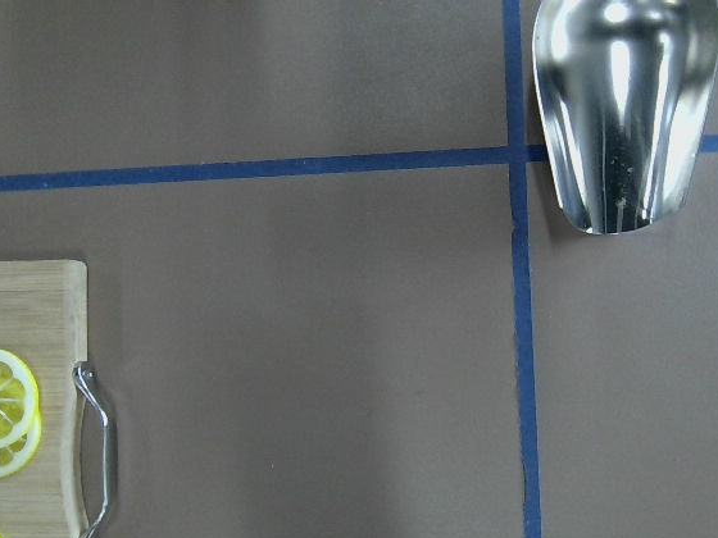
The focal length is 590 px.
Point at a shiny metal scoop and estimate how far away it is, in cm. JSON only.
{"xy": [623, 110], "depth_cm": 32.4}
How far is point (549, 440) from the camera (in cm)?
34.5
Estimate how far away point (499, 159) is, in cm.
34.9
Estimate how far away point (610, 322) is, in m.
0.34
